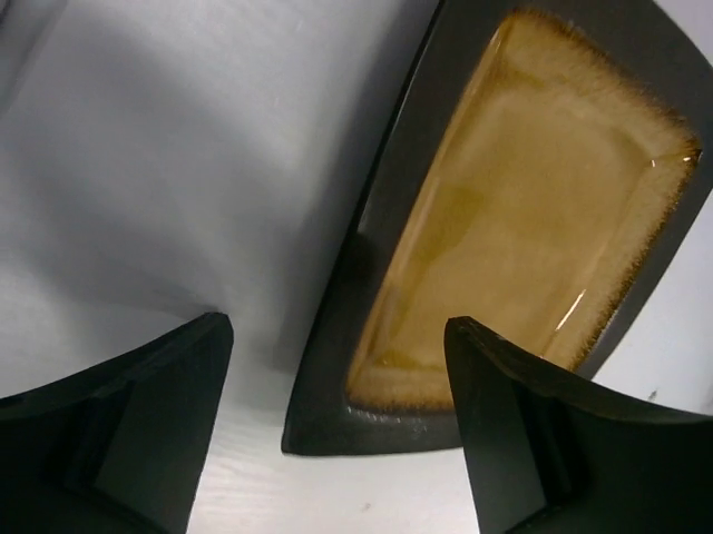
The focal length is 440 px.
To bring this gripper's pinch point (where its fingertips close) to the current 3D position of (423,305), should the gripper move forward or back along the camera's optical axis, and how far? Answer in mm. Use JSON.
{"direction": "forward", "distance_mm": 33}

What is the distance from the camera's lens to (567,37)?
14.5 cm

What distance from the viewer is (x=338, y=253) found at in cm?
16.0

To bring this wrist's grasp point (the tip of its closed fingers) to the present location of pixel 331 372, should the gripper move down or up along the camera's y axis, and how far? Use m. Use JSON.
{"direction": "down", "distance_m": 0.019}

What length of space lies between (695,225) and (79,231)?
0.347 m

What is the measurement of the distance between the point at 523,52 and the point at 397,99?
1.84 inches

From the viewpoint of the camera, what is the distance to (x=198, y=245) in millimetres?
137

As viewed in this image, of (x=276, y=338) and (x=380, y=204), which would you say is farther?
(x=276, y=338)

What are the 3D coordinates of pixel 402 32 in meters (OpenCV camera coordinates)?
(0.016, -0.077, 0.137)

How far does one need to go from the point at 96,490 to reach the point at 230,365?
9.1cm

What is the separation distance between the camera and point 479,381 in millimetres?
112

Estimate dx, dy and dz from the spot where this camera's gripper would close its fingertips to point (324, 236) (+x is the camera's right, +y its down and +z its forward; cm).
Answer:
(-0.4, -3.0, 0.7)

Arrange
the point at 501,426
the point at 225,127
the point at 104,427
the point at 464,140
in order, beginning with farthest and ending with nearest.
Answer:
1. the point at 464,140
2. the point at 225,127
3. the point at 501,426
4. the point at 104,427

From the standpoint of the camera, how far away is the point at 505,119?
15.9 centimetres

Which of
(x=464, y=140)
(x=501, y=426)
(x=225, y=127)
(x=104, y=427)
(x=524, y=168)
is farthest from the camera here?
(x=524, y=168)

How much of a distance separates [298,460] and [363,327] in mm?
88

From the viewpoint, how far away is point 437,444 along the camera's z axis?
0.213 m

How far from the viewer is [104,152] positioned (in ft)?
0.375

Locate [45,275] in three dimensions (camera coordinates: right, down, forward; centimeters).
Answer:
(-8.6, 0.0, 12.0)

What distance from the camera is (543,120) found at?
0.168 meters

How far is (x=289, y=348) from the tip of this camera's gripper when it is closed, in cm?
3.2

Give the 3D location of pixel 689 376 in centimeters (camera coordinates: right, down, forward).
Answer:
(32.5, 9.9, 41.5)

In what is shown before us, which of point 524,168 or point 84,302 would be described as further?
point 524,168

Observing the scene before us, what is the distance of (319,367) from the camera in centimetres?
15.5

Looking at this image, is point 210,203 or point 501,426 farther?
point 210,203

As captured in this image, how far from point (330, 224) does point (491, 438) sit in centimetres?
8.8

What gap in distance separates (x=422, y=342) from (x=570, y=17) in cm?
13.2
